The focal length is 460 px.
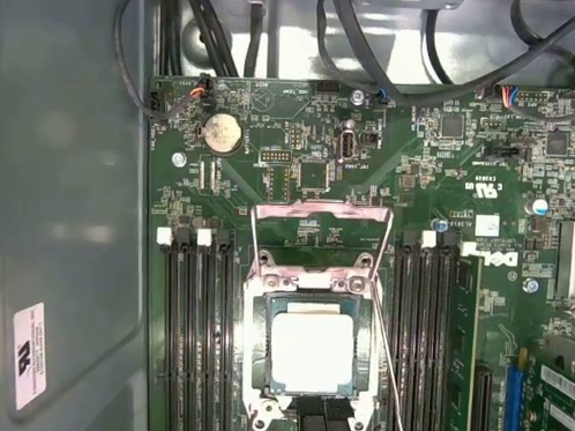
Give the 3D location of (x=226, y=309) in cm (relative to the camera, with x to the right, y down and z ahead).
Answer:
(-3.3, 5.2, 25.1)

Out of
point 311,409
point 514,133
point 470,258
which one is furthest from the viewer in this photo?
point 514,133

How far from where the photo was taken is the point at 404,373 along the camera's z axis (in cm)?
25.0

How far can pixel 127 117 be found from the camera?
0.226 m

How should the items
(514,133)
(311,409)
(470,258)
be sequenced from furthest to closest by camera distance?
(514,133) > (470,258) > (311,409)

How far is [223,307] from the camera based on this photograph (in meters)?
0.250

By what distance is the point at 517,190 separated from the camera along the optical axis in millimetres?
249

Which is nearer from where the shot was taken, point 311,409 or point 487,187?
point 311,409

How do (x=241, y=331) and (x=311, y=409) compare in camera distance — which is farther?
(x=241, y=331)

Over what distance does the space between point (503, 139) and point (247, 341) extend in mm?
180

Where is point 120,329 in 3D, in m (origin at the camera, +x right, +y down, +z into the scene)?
(-0.081, 0.055, 0.219)

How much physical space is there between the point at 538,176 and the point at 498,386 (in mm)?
121

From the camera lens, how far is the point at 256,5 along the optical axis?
0.856 feet

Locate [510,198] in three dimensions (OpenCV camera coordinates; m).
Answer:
(0.123, -0.009, 0.249)

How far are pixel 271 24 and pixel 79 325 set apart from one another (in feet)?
0.614

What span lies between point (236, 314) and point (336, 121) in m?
0.119

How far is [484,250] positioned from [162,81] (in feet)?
0.651

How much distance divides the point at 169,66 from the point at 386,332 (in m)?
0.193

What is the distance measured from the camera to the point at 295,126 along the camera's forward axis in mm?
249

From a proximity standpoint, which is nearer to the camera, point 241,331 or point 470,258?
point 470,258

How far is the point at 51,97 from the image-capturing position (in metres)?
0.152

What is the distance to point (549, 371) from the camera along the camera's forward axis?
0.708 feet

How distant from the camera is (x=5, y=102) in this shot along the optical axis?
0.410 feet
